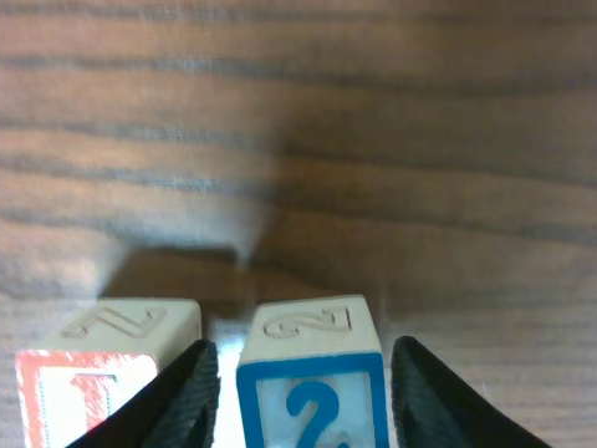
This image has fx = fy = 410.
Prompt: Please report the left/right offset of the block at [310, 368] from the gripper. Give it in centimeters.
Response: 0.2cm to the right

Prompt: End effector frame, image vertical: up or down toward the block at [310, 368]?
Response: Up

